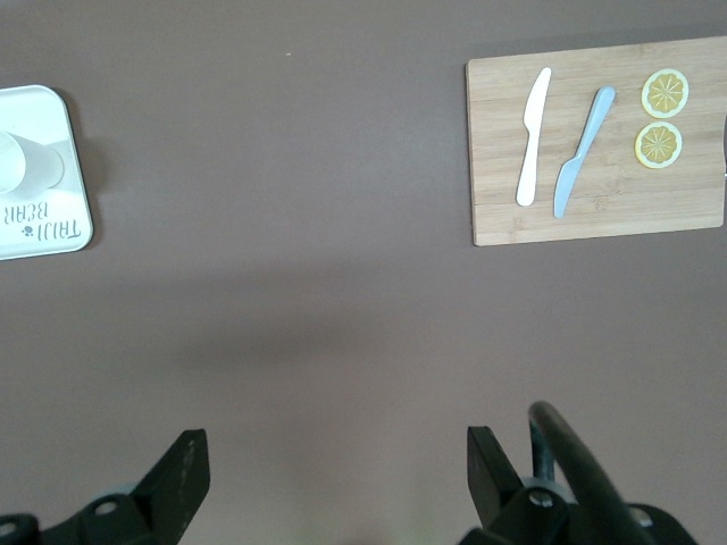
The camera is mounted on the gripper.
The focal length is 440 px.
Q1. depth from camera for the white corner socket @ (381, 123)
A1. no white corner socket in this image

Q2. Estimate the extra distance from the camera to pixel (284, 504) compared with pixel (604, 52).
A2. 0.122m

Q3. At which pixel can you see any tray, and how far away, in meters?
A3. (50, 227), 0.606m

